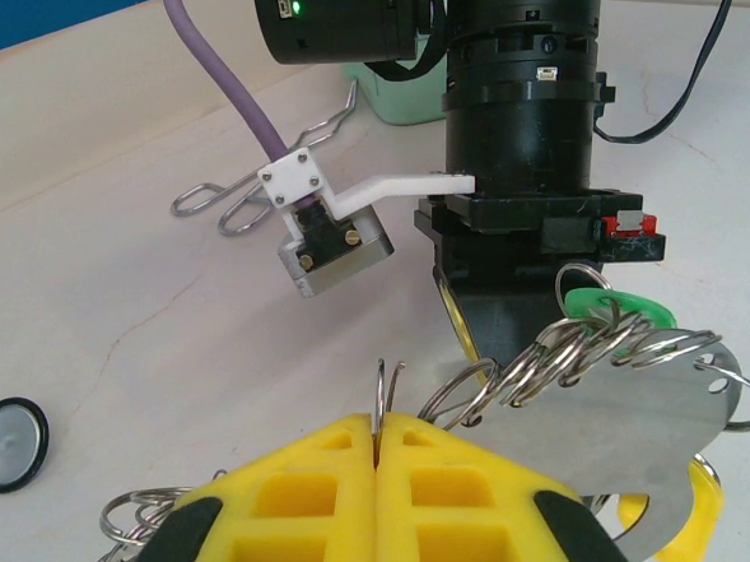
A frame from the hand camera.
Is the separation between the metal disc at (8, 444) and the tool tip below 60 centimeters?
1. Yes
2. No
1. Yes

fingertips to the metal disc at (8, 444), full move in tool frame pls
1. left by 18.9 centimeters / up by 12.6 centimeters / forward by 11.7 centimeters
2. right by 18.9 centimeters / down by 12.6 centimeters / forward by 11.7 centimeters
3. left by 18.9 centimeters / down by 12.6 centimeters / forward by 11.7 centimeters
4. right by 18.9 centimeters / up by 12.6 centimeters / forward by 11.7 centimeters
3. left by 18.9 centimeters / down by 12.6 centimeters / forward by 11.7 centimeters

